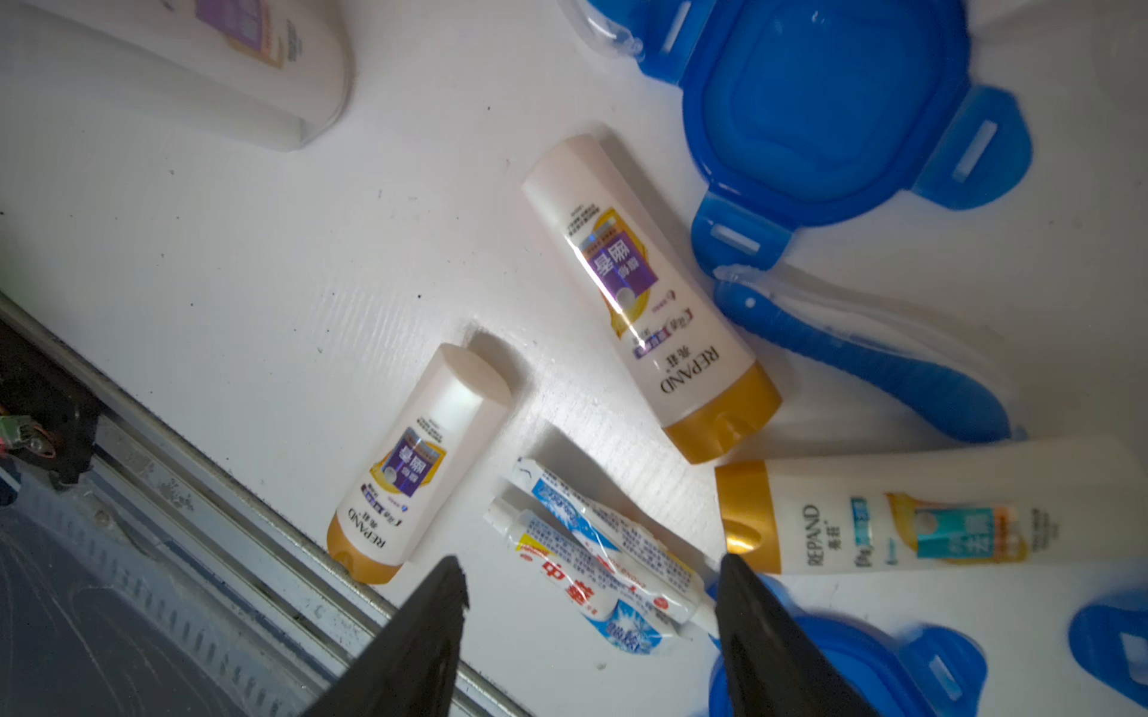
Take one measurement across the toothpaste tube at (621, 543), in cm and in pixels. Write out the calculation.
Real size ~ 2.2 cm
Opposite edges: (602, 565), (638, 524)
Apparent size = sqrt((638 - 602)**2 + (565 - 524)**2) = 55 px
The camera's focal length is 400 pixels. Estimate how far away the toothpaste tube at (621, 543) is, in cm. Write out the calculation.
Distance from the camera = focal length * real size / apparent size = 400 * 2.2 / 55 = 16.0 cm
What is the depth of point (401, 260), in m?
0.19
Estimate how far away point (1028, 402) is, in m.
0.14
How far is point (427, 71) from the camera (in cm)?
17.4
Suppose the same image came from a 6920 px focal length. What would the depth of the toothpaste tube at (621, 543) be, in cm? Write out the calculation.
Distance from the camera = focal length * real size / apparent size = 6920 * 2.2 / 55 = 276.8 cm
